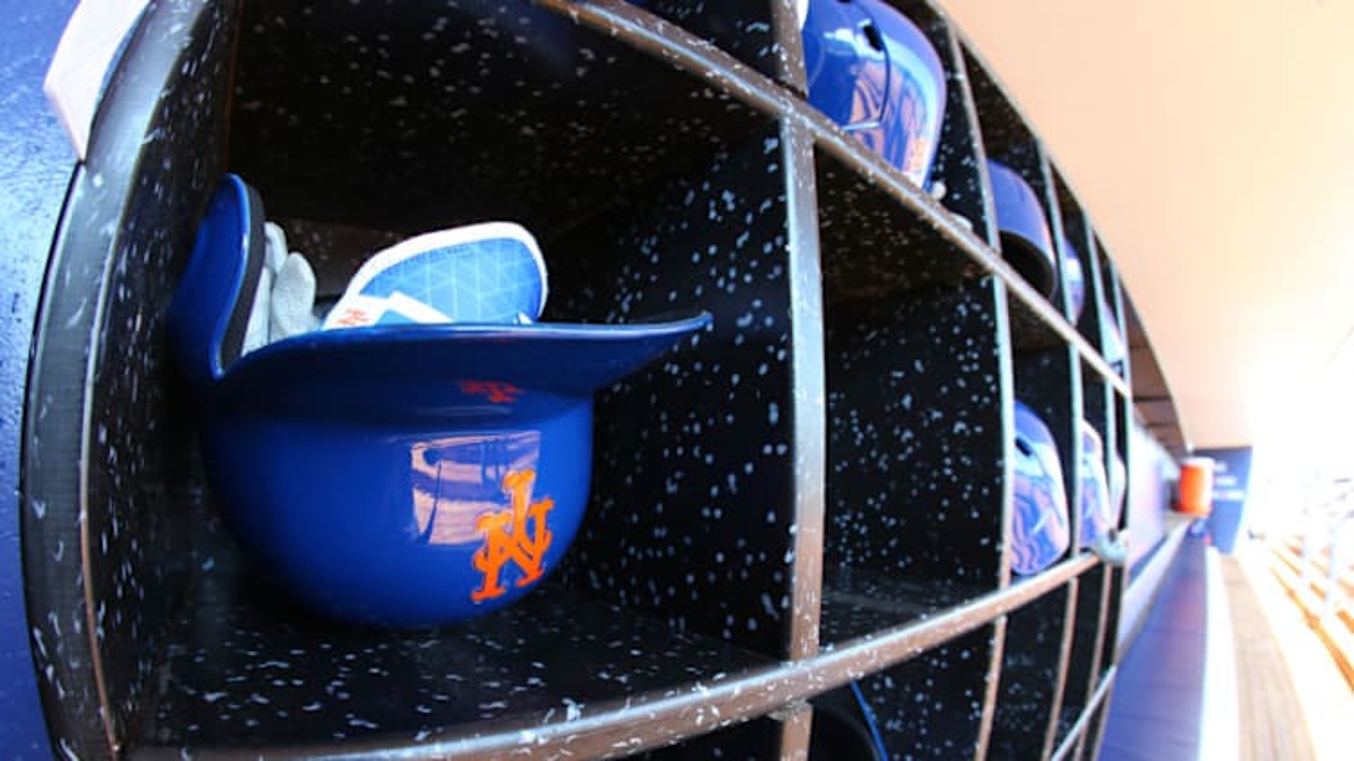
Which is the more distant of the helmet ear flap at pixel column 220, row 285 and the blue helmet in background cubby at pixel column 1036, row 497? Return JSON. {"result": "blue helmet in background cubby"}
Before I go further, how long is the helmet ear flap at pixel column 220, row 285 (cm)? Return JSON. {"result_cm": 10.9}
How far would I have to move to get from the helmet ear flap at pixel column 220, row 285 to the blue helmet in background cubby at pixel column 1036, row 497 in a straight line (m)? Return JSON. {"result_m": 0.861}
